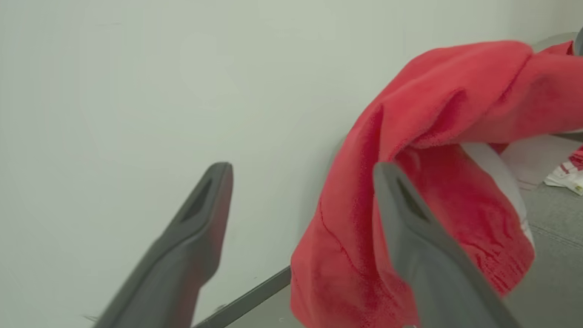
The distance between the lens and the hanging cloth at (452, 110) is 11.5 centimetres.
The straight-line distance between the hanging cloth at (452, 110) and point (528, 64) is 3.2 centimetres.
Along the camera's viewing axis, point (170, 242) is 7.8 centimetres out.
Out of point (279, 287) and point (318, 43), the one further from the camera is point (279, 287).
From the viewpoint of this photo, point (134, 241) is 58.9 centimetres away.
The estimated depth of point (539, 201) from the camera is 41.2 centimetres.
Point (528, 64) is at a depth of 11.5 centimetres.
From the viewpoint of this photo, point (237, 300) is 75.2 centimetres away.
